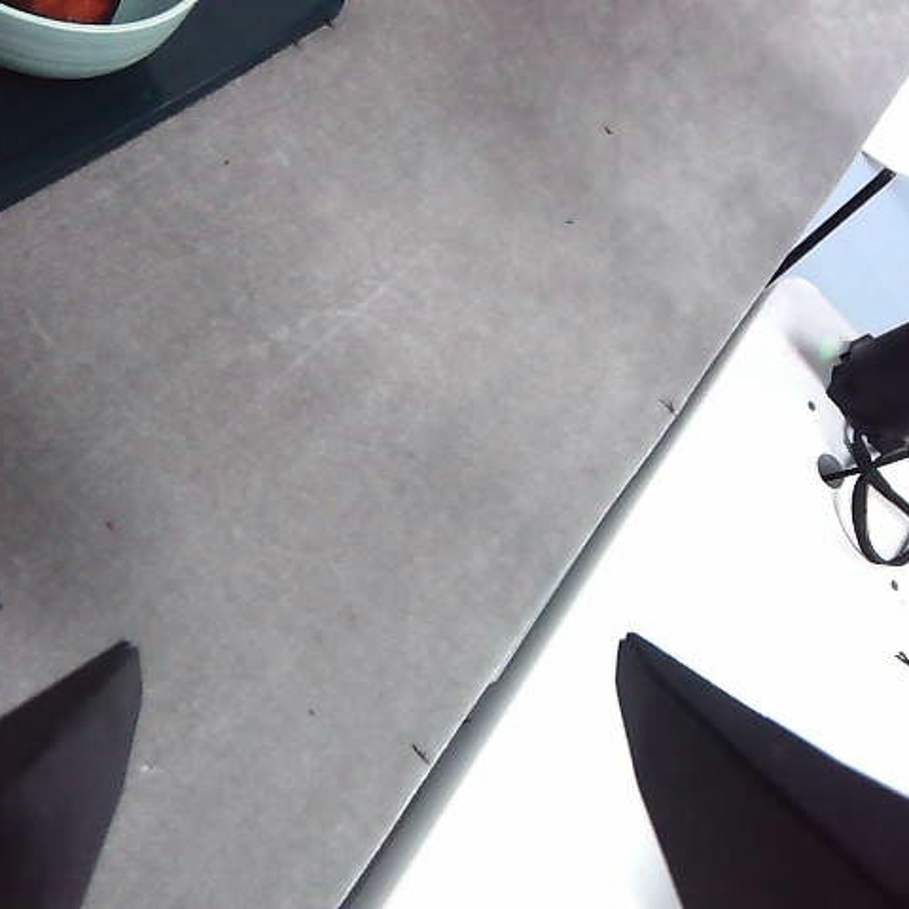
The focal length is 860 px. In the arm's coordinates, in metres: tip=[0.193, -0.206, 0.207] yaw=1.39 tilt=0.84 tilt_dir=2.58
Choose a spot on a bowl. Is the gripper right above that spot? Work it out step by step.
Bowl: at (16, 38)
Where the gripper would land: (166, 753)
Gap right in the picture ≈ -0.080 m
Gap up in the picture ≈ 0.223 m
Picture right, in the arm's axes = (cos(yaw), sin(yaw)) = (cos(1.39), sin(1.39)) = (0.180, 0.984)
Picture up, in the arm's axes = (-sin(yaw), cos(yaw)) = (-0.984, 0.180)
Move = gap right × picture right + gap up × picture up = -0.080 × (0.180, 0.984) + 0.223 × (-0.984, 0.180) = (-0.234, -0.039) m
New position = tip + move = (0.193, -0.206) + (-0.234, -0.039) = (-0.041, -0.245) m
Distance to move = √((-0.234)² + (-0.039)²) = 0.237 m
Lined up (within 0.02 m)? 0.237 ≥ 0.02, so no
